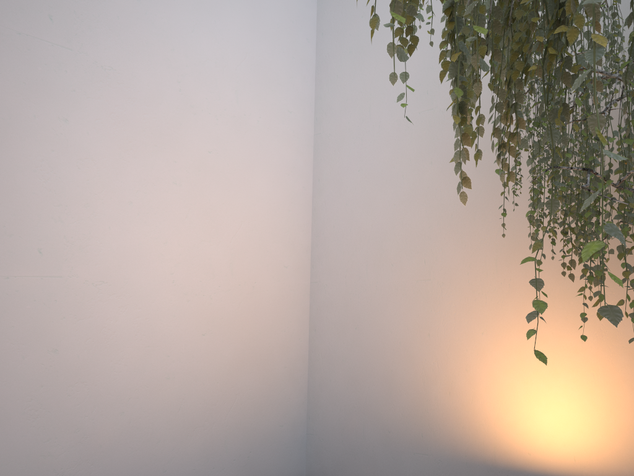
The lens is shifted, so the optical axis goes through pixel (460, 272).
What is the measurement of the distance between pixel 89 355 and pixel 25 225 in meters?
0.54

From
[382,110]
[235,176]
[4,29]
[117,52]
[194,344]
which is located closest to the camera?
[4,29]

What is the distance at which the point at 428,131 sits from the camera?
269cm

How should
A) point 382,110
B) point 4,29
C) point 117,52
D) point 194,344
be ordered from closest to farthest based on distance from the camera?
point 4,29 < point 117,52 < point 194,344 < point 382,110

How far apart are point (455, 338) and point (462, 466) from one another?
24.1 inches

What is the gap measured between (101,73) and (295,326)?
150cm

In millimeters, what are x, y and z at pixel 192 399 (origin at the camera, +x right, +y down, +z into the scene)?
(-1252, 587, 2424)

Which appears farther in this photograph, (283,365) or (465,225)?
(283,365)

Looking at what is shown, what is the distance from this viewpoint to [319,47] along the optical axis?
3106mm

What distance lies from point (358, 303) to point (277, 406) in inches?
27.9

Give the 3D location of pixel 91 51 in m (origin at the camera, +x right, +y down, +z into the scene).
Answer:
(-1.50, -0.88, 2.07)

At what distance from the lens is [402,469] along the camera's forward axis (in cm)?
268

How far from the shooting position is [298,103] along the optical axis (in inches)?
118

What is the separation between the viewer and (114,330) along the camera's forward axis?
84.1 inches

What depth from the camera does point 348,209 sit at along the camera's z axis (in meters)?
2.94

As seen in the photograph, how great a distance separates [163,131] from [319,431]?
1.76m

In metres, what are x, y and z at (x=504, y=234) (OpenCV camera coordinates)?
(0.12, -0.11, 1.50)

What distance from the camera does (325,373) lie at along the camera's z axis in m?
2.97

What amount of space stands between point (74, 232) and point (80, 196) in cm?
14

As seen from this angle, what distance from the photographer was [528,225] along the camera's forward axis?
2388 millimetres

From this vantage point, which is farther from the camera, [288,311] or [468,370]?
[288,311]

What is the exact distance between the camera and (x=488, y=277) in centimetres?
248

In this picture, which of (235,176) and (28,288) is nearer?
(28,288)
